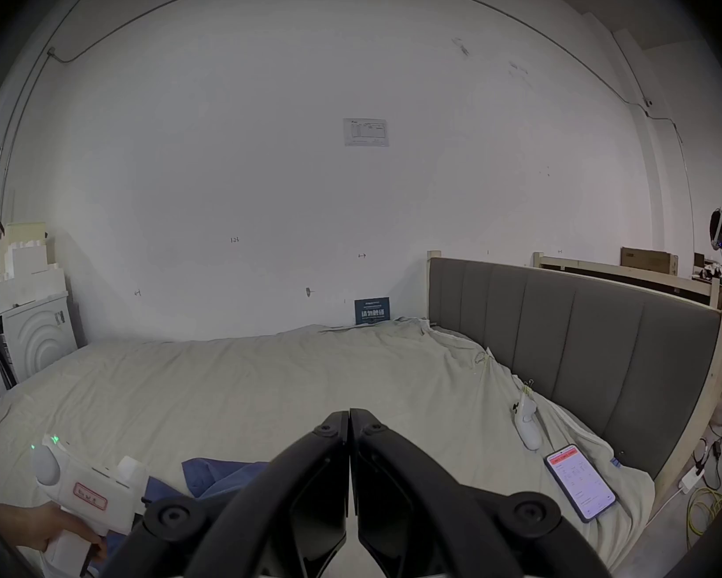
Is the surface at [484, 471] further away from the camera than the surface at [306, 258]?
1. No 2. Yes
1
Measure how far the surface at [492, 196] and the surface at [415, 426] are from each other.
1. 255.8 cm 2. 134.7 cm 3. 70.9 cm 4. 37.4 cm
2
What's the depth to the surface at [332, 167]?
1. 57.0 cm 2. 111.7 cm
2
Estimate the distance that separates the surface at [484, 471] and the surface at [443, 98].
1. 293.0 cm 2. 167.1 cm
2
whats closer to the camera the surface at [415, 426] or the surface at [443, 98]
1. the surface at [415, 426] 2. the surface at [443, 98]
1
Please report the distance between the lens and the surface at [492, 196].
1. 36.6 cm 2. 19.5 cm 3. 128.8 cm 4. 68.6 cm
3
